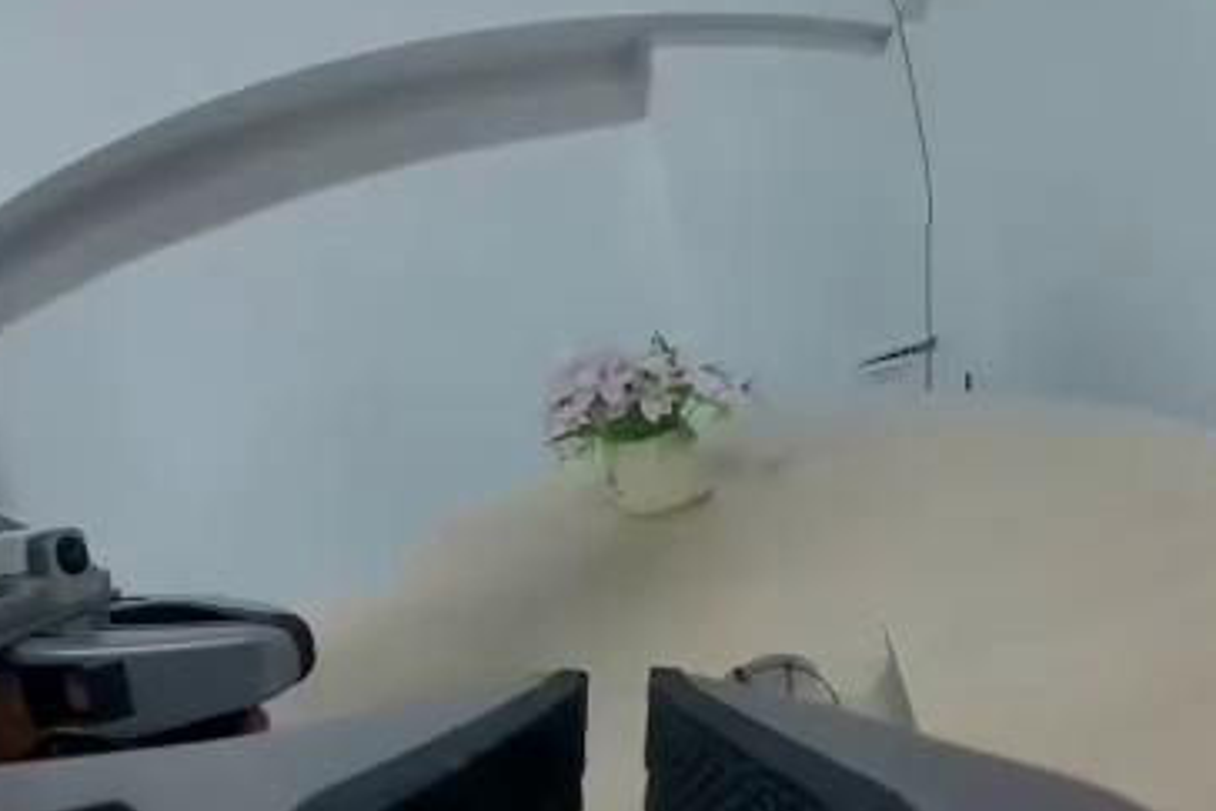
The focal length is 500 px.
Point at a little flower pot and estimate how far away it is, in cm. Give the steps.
Location: (659, 475)
Edges: (610, 484), (702, 467)
Apparent size = sqrt((702 - 610)^2 + (484 - 467)^2) = 94 px
Real size: about 9.5 cm
Depth = focal length * real size / apparent size = 500 * 9.5 / 94 = 50.5 cm
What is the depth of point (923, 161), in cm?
110.5
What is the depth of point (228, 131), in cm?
72.9
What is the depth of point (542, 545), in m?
0.53
